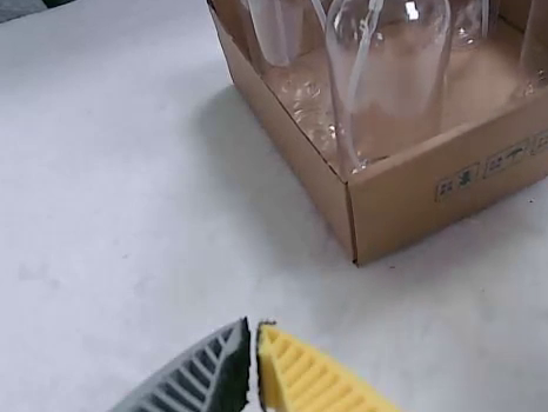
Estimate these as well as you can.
[INFO] pixel (362, 181) observed depth: 19.5 cm
[INFO] pixel (53, 80) observed depth: 38.6 cm
[INFO] pixel (401, 300) observed depth: 21.6 cm
[INFO] pixel (488, 389) observed depth: 18.6 cm
[INFO] pixel (425, 350) observed depth: 20.1 cm
[INFO] pixel (487, 173) observed depth: 22.3 cm
[INFO] straight-line distance pixel (388, 299) to pixel (362, 181): 5.5 cm
[INFO] pixel (401, 300) to pixel (53, 80) straight line: 29.8 cm
